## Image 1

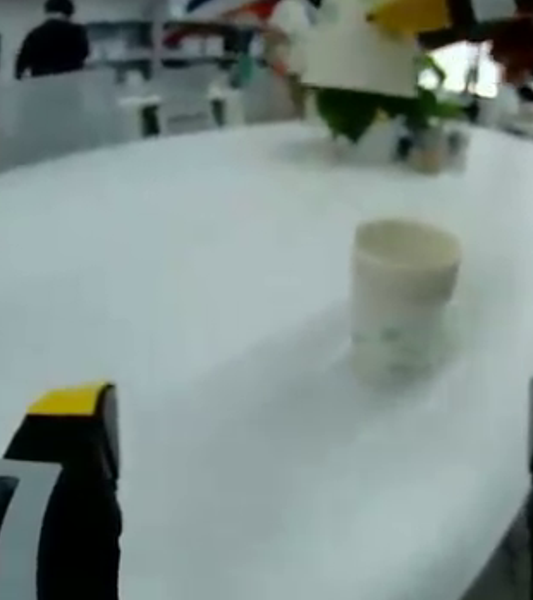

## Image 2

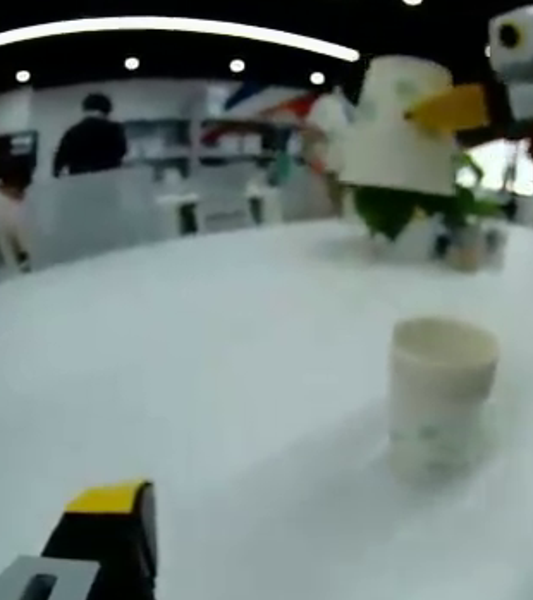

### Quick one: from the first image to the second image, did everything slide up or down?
Down.

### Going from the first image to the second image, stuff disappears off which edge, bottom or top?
Bottom.

